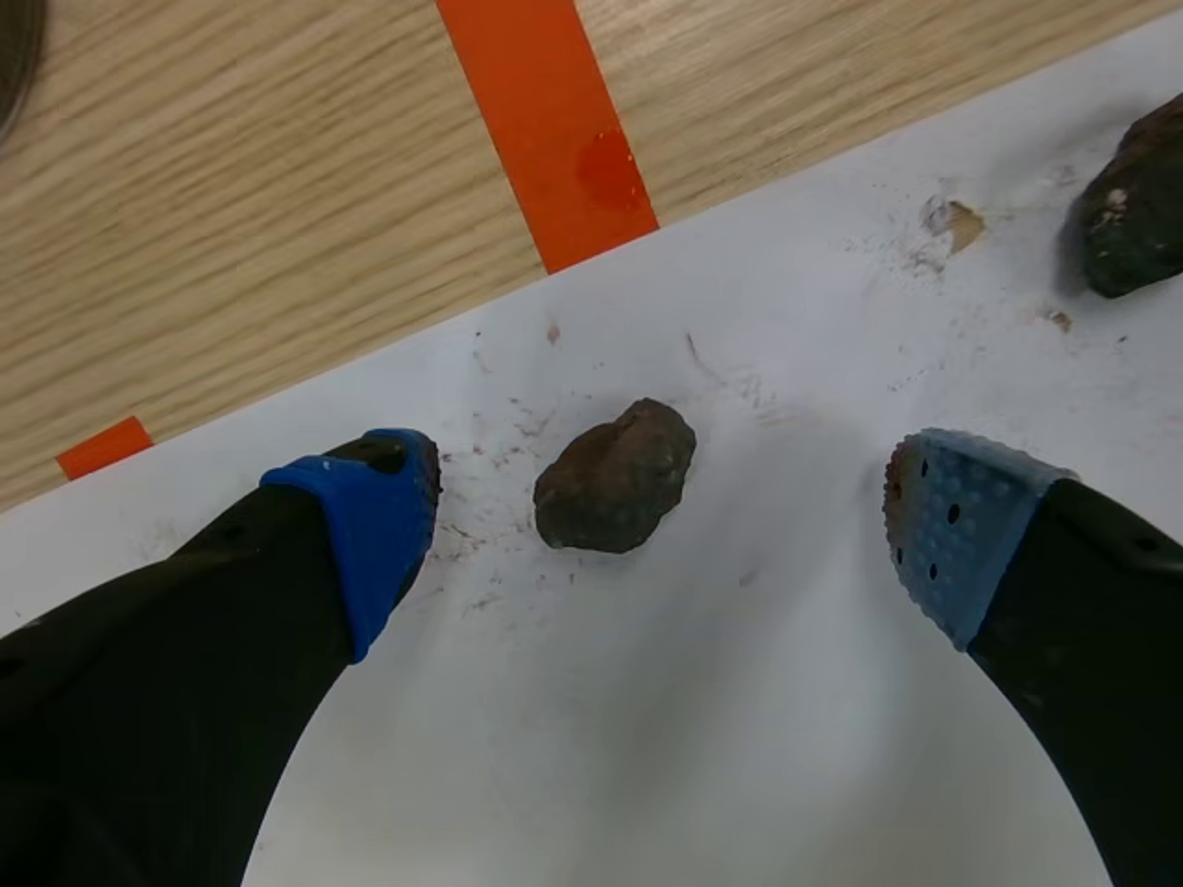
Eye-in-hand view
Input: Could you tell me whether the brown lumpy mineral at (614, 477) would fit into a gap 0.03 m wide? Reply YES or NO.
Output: YES
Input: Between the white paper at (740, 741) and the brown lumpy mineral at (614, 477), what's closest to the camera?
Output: The brown lumpy mineral, it seems.
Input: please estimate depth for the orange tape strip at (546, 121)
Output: Roughly 11.7 cm.
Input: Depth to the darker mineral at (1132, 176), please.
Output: It's about 10.1 cm away.
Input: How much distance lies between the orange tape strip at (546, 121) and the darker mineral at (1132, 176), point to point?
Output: The distance is about 8.6 cm.
